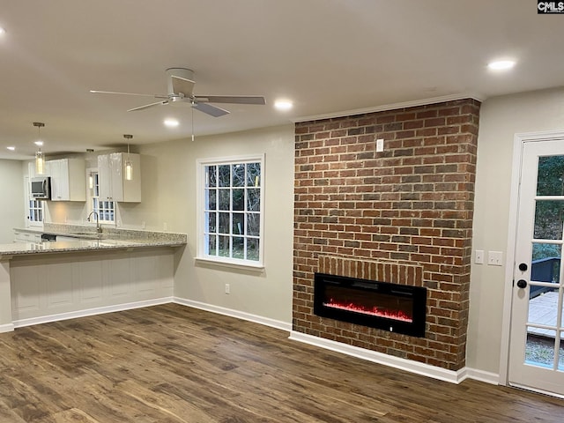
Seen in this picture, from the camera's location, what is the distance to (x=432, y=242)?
3496 millimetres

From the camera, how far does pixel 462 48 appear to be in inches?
91.0

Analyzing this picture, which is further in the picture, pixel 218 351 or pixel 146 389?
pixel 218 351

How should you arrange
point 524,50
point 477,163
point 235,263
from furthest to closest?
point 235,263 > point 477,163 > point 524,50

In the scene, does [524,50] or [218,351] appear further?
[218,351]

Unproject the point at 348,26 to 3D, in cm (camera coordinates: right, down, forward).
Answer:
(34, -93, 203)

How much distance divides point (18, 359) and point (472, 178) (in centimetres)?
441

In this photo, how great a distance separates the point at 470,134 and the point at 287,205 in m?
2.13

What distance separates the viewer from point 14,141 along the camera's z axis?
20.6ft

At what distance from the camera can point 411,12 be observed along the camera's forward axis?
6.19ft

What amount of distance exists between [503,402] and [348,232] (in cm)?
188

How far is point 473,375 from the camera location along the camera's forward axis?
11.4 ft

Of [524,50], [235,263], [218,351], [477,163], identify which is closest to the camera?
[524,50]

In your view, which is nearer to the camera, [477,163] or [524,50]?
[524,50]

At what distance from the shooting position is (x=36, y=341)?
423cm

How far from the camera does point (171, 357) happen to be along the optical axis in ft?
12.7

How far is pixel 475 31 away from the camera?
208 centimetres

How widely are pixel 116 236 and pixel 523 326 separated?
6.10 m

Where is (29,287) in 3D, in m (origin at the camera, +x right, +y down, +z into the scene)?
(-3.00, 0.90, 4.77)

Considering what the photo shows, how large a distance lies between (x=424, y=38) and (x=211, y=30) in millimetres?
1145

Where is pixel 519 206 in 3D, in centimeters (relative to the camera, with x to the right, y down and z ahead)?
(193, -4, 327)

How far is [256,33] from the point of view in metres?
2.13

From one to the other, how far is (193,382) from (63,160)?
5934mm
